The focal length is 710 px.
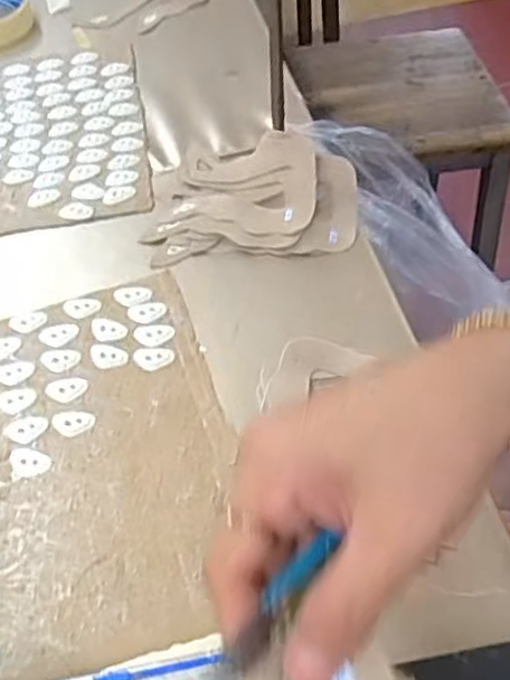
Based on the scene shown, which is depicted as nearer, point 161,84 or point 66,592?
point 66,592

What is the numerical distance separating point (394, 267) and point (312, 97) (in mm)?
516

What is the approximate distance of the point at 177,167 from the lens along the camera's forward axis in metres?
0.566

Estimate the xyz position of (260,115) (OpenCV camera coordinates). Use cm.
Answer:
(0.3, -18.5, 59.3)

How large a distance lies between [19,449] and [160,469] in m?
0.087

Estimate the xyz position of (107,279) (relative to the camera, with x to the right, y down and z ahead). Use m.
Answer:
(-0.106, -0.044, 0.501)

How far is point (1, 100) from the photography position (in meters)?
0.632

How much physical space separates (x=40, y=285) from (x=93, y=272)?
39 mm

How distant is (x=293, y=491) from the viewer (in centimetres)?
21.3

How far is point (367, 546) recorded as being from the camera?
0.206 metres

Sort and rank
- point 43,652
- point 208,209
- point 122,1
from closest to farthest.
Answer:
point 43,652 < point 208,209 < point 122,1

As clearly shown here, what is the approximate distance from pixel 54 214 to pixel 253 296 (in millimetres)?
181

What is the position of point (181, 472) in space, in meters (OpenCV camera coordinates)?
(-0.042, 0.076, 0.405)

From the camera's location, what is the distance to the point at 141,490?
15.67 inches

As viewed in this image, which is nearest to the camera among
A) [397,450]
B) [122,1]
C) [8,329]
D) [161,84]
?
[397,450]

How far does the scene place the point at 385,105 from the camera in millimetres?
955

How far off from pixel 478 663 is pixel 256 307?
0.791 ft

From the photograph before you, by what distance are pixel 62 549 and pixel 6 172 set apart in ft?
1.097

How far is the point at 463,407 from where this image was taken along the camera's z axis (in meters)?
0.216

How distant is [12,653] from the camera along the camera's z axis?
34.4cm

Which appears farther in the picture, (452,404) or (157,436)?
(157,436)

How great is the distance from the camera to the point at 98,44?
682 mm
